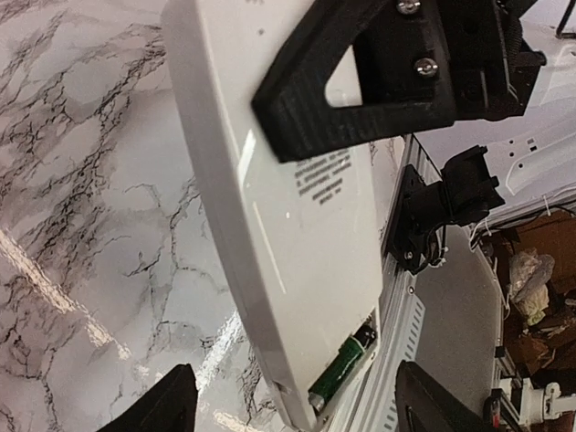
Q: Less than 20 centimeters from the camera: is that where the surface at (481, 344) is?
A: No
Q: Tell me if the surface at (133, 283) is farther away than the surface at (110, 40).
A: No
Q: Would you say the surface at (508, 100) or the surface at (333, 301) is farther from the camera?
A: The surface at (508, 100)
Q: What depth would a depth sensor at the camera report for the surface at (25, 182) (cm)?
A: 15.3 centimeters
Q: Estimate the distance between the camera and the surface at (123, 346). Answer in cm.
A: 16.6 centimeters
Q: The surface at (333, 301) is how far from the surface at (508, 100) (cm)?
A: 18.8 centimeters
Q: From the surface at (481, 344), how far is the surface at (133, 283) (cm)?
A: 64.3 centimeters
